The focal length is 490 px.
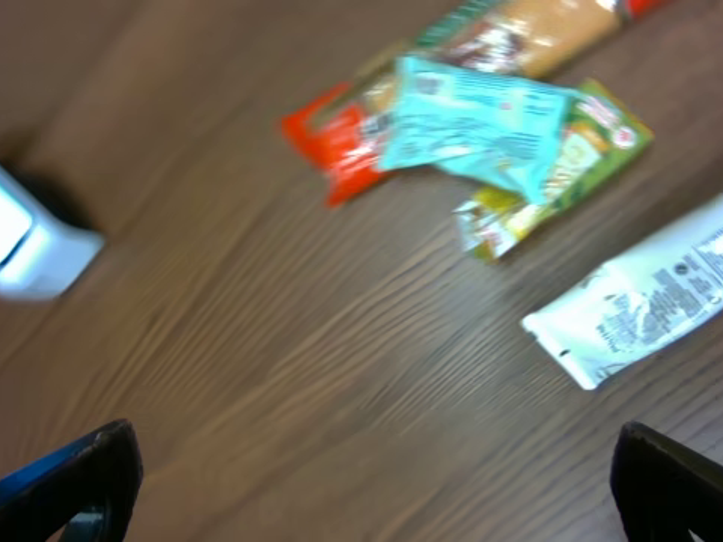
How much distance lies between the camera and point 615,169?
0.314 metres

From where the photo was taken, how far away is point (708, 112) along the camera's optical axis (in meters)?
0.323

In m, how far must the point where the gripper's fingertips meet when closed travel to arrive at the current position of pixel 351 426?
0.339

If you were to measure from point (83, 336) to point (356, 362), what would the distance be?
31.2 centimetres

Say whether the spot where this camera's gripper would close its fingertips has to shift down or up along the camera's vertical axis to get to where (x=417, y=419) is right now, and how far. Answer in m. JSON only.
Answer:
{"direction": "down", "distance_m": 0.087}

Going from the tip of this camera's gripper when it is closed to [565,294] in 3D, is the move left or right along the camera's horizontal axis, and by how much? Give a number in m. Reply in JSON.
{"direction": "right", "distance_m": 0.139}

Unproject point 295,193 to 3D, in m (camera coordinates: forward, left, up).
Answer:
(0.436, 0.058, 0.069)

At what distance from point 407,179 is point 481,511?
271mm

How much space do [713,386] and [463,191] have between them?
0.221 metres

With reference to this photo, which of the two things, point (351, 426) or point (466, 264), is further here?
point (351, 426)

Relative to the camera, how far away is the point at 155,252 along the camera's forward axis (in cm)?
49.1

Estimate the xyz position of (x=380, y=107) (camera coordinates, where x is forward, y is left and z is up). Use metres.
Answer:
(0.370, -0.015, 0.124)

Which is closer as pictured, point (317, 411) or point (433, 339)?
point (433, 339)

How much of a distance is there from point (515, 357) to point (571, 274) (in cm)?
7.5

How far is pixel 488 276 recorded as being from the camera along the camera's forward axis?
37.7cm

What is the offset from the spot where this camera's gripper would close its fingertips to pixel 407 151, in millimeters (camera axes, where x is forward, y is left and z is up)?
(262, -32, 122)

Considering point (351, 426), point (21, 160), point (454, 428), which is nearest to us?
point (454, 428)

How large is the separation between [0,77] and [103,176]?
0.193m

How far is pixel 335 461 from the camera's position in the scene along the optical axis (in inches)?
16.74

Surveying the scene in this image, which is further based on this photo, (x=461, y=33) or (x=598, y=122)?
(x=461, y=33)

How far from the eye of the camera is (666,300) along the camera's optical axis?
11.67 inches

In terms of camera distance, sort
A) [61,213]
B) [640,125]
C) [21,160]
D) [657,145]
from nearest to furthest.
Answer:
1. [640,125]
2. [657,145]
3. [61,213]
4. [21,160]

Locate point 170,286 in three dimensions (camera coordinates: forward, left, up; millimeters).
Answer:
(485, 187, -16)

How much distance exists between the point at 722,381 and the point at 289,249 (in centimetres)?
34.3

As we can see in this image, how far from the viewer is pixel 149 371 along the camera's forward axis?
0.495 meters

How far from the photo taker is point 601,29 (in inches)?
12.97

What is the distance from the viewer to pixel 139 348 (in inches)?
19.65
